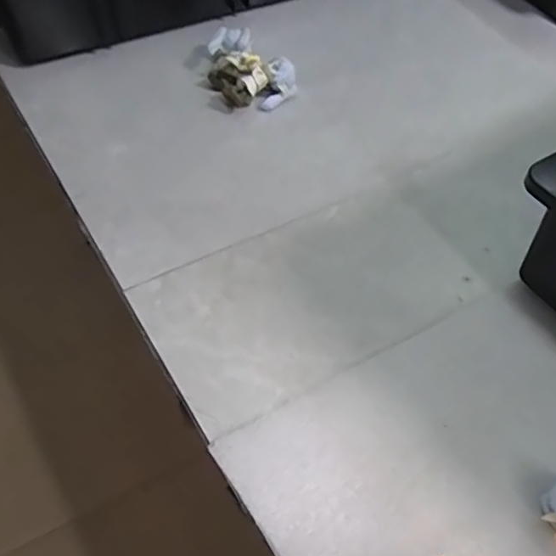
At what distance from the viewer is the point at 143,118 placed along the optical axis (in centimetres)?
51.9

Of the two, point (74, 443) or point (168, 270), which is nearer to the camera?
point (168, 270)

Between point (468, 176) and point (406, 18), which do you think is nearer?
point (468, 176)

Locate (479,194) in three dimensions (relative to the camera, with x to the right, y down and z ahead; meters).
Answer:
(0.164, -0.067, 0.467)

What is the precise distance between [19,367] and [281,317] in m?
1.474

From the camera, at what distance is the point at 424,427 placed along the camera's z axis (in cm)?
33.6

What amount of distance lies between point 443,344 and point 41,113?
386 mm

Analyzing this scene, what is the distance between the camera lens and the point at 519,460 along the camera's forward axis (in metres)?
0.321

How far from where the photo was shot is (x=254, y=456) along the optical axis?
12.98 inches

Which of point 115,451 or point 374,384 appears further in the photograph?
point 115,451

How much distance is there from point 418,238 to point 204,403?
206 millimetres

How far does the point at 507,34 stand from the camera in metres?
0.598

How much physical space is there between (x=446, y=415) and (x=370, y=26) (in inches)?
16.64

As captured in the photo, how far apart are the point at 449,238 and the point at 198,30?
325 millimetres

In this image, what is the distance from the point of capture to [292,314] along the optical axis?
396mm

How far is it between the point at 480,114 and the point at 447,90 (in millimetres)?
41

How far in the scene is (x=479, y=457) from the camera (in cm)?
32.3

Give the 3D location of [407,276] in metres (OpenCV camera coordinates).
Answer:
(0.096, -0.001, 0.418)

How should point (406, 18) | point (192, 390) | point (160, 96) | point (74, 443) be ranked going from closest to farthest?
point (192, 390) → point (160, 96) → point (406, 18) → point (74, 443)

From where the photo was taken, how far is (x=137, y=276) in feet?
1.371

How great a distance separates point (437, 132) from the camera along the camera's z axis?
1.670 ft

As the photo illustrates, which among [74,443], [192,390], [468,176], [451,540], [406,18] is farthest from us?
[74,443]

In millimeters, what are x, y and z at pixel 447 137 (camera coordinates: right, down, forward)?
(148, -119, 505)
